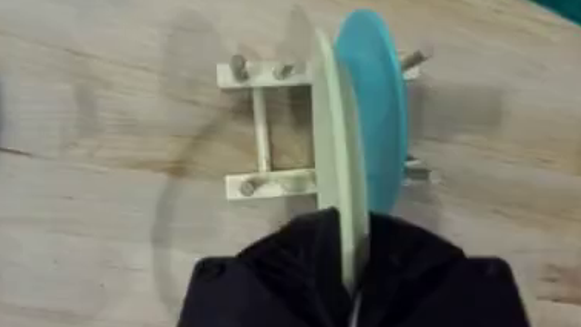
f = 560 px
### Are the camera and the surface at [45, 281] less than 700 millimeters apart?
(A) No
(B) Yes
(B)

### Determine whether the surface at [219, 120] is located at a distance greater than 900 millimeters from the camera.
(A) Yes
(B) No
(B)

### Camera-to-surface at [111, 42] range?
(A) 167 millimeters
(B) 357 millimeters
(B)

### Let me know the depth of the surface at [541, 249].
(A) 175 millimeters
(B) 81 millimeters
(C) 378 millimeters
(C)

